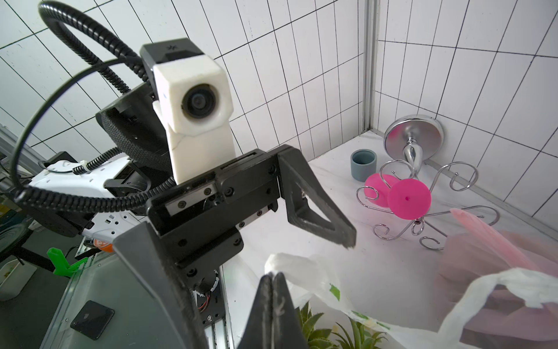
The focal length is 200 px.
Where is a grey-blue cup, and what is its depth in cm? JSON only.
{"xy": [364, 165], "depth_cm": 60.0}
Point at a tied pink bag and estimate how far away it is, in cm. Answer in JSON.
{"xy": [497, 250], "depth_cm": 26.3}
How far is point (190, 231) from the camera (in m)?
0.143
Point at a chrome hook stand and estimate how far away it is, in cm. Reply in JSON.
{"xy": [407, 151], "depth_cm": 56.4}
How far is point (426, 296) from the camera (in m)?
0.405
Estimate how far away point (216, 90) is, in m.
0.109
